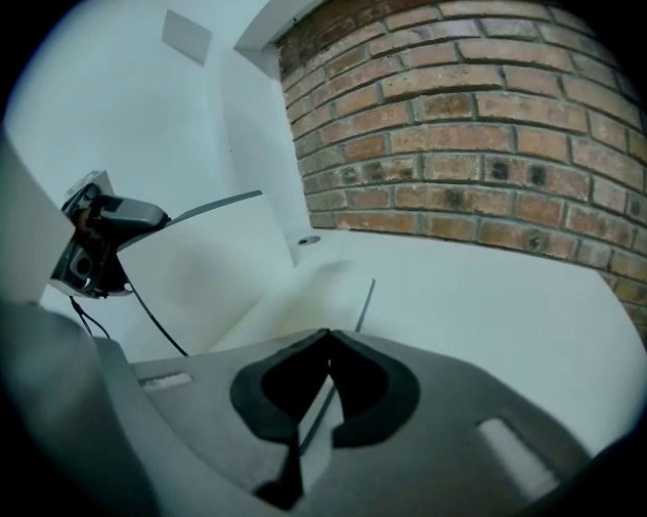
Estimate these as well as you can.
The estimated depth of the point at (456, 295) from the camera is 6.4in.
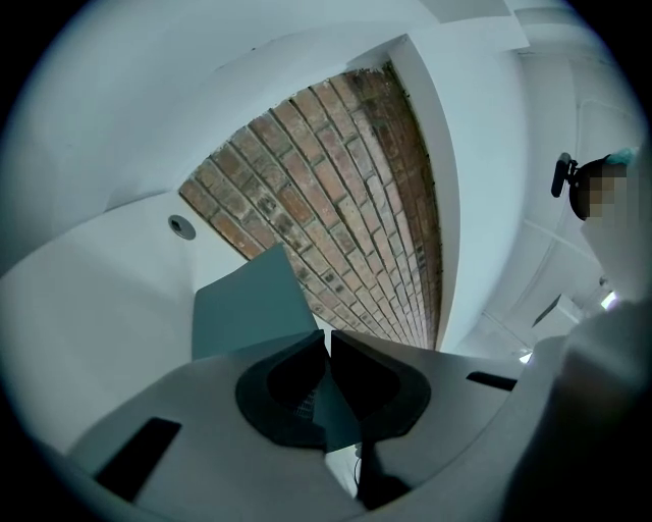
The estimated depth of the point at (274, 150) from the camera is 12.6in.
